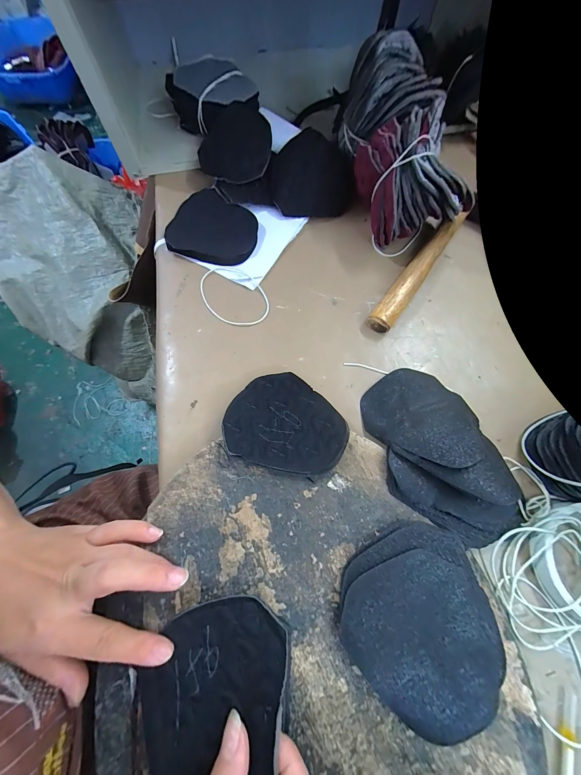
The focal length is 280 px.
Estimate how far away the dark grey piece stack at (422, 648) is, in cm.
19.6
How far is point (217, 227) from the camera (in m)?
0.328
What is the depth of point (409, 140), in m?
0.264
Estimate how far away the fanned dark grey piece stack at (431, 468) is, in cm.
23.5
